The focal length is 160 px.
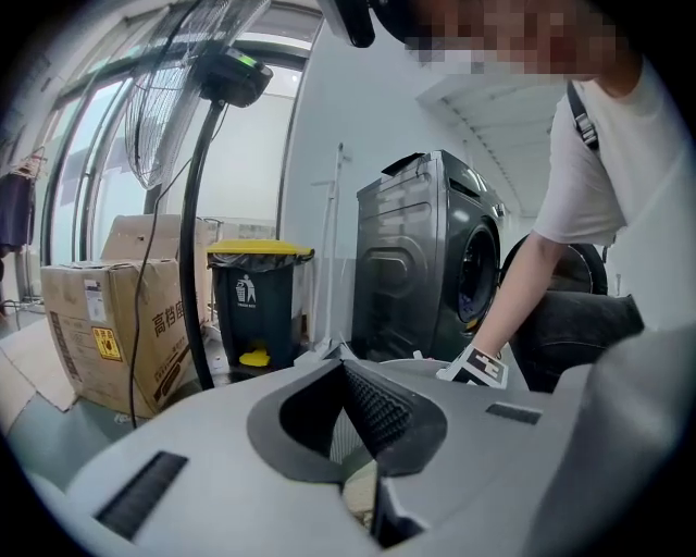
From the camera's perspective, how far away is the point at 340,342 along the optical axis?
873 mm

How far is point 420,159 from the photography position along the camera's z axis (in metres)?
0.420

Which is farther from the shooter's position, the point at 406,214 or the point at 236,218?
the point at 236,218

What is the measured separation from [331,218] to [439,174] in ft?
1.311

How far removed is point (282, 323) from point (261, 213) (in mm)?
846

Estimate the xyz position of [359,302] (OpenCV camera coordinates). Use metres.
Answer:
(0.060, 0.114, 0.799)

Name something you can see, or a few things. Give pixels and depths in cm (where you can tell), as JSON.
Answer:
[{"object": "fan stand", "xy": [188, 251]}, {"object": "washing machine", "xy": [424, 262], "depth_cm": 45.0}]

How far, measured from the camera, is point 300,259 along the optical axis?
630mm

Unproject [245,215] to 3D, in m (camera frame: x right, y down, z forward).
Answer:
(-0.705, -0.442, 0.991)

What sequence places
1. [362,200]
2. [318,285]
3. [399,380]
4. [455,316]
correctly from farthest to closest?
[362,200]
[318,285]
[455,316]
[399,380]

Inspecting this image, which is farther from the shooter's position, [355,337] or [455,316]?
[355,337]

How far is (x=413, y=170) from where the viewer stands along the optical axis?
0.451m

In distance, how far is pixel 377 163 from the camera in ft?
3.554

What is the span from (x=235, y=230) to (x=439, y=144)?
7.260ft

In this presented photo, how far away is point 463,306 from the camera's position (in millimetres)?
572

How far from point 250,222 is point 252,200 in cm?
15.9

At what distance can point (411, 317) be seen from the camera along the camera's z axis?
1.639ft

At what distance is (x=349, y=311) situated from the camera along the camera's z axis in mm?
875
